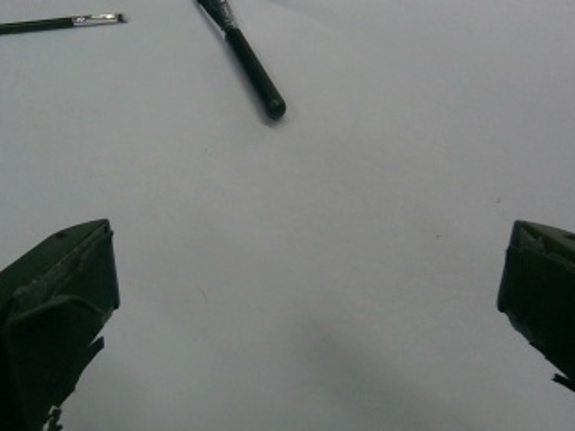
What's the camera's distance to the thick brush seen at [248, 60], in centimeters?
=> It's 22.7 centimeters away.
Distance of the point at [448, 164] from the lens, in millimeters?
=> I'd say 199 millimeters.
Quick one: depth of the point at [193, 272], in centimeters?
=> Approximately 17.0 centimeters.
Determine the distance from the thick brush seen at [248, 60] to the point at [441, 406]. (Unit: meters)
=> The distance is about 0.197 meters.
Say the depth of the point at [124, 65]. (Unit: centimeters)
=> The point at [124, 65] sits about 24.0 centimeters away.
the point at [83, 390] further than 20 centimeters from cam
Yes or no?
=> No
